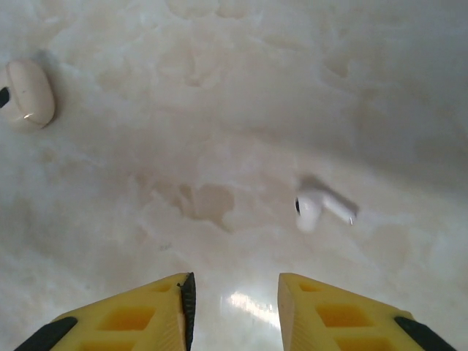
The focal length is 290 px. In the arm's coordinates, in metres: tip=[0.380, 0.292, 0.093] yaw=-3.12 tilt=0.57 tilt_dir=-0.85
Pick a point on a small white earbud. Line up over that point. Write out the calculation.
Small white earbud: at (26, 98)
Where the gripper would land: (287, 235)
Offset right in the image ~ -0.184 m
Offset up in the image ~ 0.090 m
Image right, in the arm's axes = (cos(yaw), sin(yaw)) = (cos(-3.12), sin(-3.12)) = (-1.000, -0.022)
Image up, in the arm's axes = (-sin(yaw), cos(yaw)) = (0.022, -1.000)
Move = offset right * image right + offset up * image up = -0.184 * (-1.000, -0.022) + 0.090 * (0.022, -1.000) = (0.186, -0.086) m
Target = tip + move = (0.380, 0.292) + (0.186, -0.086) = (0.566, 0.206) m
Distance to move = sqrt(0.186**2 + (-0.086)**2) = 0.205 m
Lined up before the move (within 0.02 m)? 0.205 >= 0.02, so no
